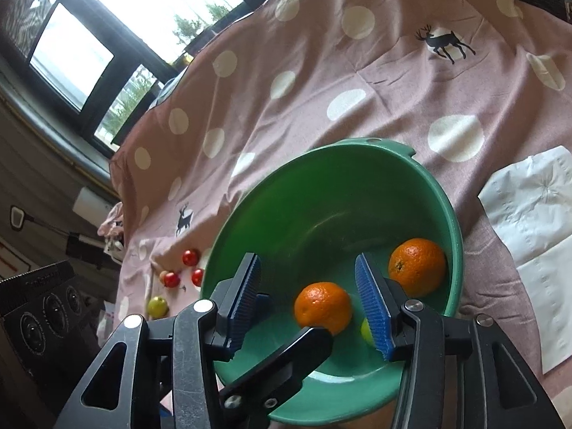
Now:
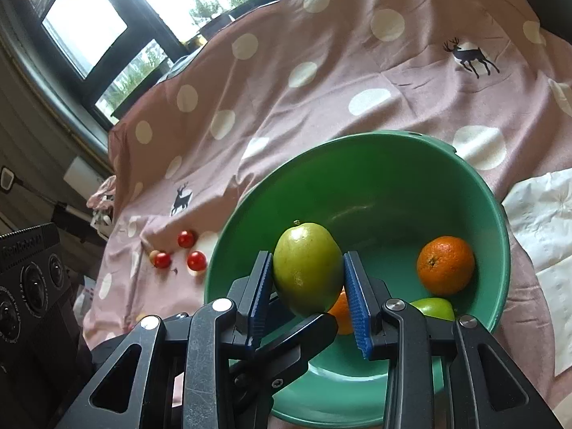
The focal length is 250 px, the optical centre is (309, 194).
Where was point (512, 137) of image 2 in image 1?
[490, 122]
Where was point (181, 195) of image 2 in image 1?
[183, 215]
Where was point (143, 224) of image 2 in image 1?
[151, 246]
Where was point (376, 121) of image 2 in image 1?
[352, 124]
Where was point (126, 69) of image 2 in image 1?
[120, 95]
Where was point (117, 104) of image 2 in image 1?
[115, 130]
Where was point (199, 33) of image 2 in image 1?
[185, 51]
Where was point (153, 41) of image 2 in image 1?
[141, 66]
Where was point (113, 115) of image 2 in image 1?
[113, 142]
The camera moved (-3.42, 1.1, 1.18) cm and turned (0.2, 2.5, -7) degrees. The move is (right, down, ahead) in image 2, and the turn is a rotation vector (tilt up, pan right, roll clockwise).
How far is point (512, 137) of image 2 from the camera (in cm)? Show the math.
Match in image 1: (490, 122)
Lens distortion: too large to triangulate
Depth ≈ 20.3 cm
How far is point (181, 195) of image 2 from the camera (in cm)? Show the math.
Match in image 1: (183, 215)
Lens distortion: too large to triangulate
Depth ≈ 46.6 cm
